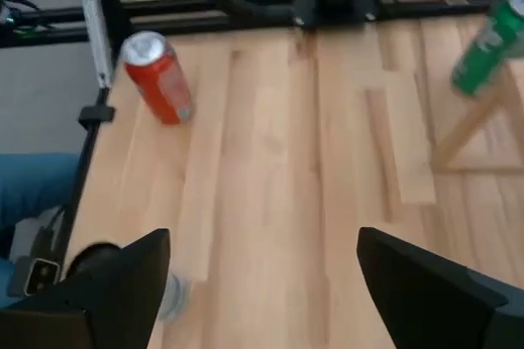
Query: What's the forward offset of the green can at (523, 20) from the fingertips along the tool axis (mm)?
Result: 280 mm
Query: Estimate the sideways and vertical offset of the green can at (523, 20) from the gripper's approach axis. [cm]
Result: 28.7 cm right, 9.5 cm up
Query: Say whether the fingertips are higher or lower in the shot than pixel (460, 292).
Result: higher
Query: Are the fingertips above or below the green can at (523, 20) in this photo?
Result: below
